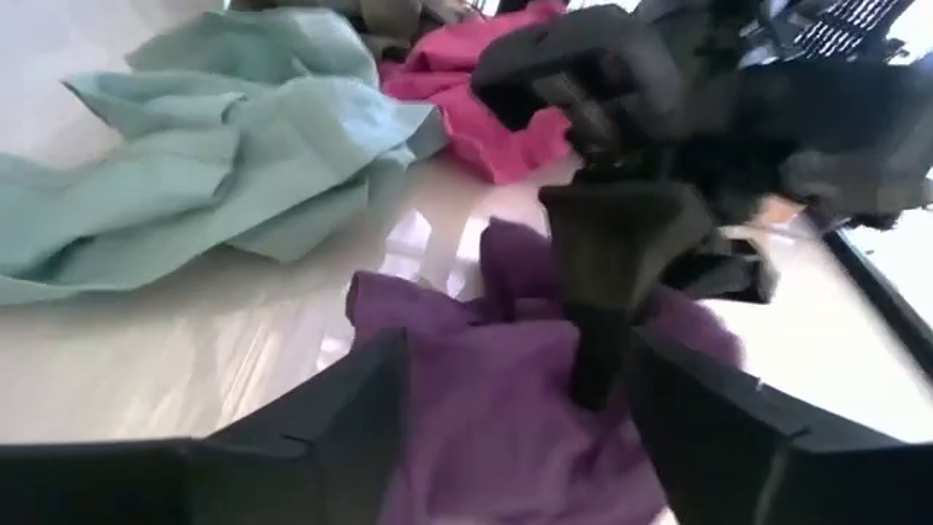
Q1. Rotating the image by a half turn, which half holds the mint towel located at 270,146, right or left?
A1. Right

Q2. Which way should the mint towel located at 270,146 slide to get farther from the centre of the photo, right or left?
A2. Left

